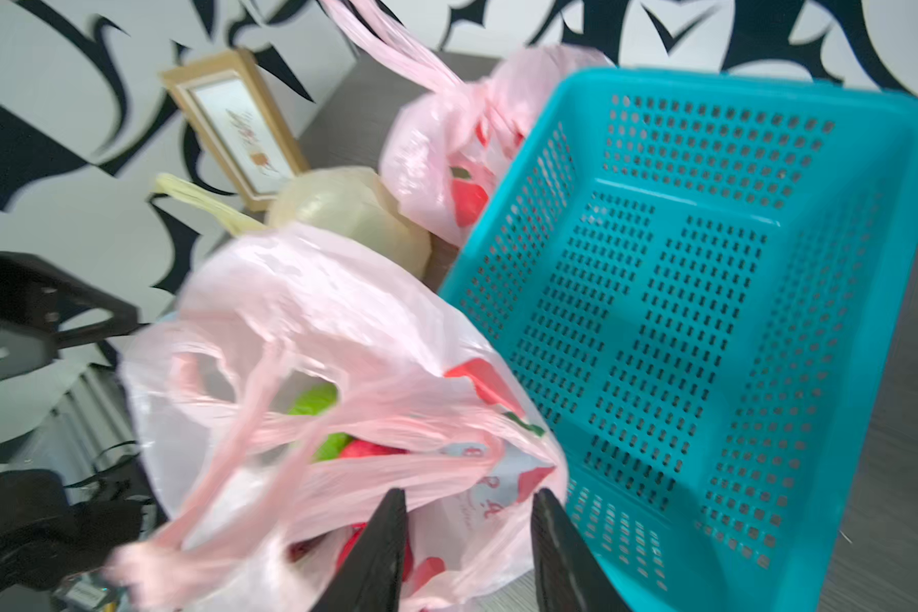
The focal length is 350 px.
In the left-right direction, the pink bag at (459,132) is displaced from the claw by 2 cm left.
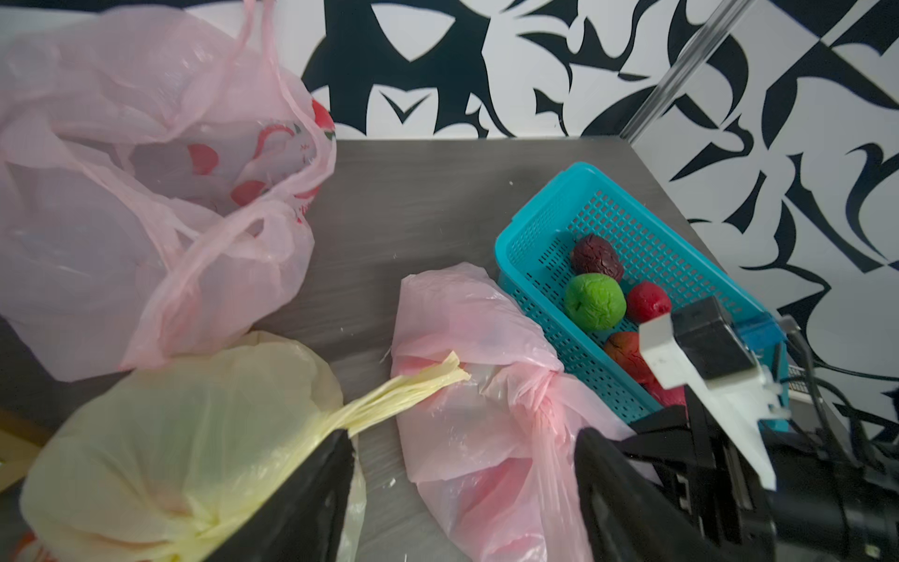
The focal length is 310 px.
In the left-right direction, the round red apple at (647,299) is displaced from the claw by 27 cm right.
